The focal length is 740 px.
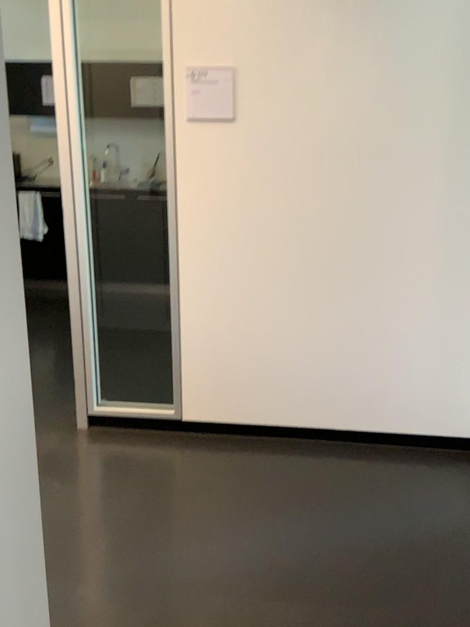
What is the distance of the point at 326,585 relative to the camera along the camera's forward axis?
2.50 metres

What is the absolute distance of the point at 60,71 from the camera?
326 cm

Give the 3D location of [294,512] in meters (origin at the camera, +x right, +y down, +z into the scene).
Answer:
(0.24, 0.80, 2.97)

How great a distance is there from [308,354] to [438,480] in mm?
799

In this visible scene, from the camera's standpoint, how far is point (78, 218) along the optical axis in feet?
11.3

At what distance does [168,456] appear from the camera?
346 cm

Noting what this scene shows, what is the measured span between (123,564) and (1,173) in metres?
1.57

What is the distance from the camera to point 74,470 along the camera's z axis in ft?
11.0

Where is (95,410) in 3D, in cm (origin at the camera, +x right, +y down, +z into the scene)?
(-69, 48, 374)

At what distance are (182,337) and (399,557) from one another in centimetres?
144

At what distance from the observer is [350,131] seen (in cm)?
316

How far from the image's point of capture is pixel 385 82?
10.1 ft

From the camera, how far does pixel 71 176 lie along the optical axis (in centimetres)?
340

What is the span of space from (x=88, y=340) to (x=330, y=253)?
1237 millimetres

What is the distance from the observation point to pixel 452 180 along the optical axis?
3.15 meters

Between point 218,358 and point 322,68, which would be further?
point 218,358

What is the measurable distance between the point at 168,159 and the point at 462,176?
1.29m

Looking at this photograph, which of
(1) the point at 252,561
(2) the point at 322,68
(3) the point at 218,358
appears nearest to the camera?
(1) the point at 252,561

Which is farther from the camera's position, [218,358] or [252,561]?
[218,358]

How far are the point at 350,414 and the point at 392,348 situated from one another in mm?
384

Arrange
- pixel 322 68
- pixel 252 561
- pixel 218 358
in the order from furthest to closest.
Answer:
pixel 218 358 → pixel 322 68 → pixel 252 561

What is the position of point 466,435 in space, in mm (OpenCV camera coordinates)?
(1086, 573, 3449)
